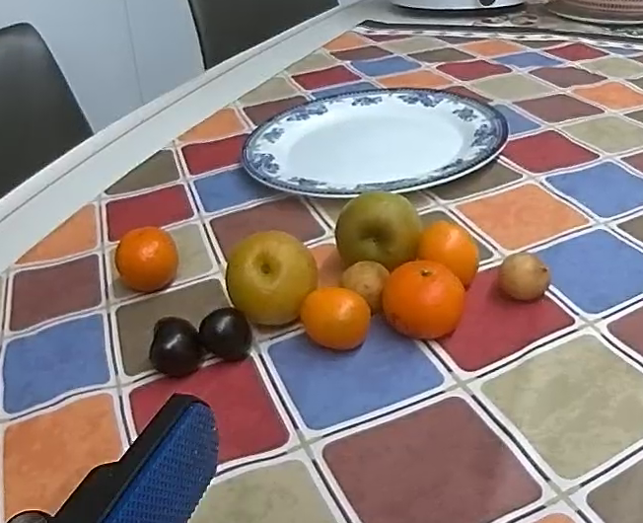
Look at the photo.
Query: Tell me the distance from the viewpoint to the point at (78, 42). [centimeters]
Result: 112.0 cm.
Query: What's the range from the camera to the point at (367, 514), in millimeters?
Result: 220 mm.
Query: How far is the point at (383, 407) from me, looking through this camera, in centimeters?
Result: 26.6 cm.
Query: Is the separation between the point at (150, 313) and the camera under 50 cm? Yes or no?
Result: Yes.
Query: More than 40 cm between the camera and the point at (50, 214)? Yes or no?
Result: Yes.
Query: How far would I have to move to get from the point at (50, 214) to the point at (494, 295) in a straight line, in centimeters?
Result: 36.8 cm.
